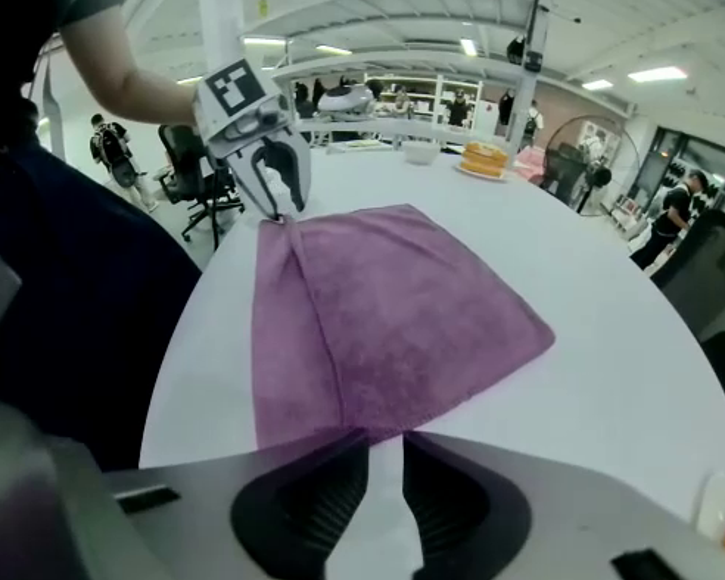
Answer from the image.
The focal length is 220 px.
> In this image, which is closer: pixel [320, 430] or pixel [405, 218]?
pixel [320, 430]
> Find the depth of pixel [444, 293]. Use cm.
19.5
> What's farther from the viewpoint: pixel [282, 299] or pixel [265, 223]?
pixel [265, 223]
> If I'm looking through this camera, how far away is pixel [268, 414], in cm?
12.7
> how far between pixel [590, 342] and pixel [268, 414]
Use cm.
28.0
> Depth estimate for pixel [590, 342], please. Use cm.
14.4
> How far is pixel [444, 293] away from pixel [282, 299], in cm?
14.9
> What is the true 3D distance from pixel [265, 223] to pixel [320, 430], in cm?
29.8
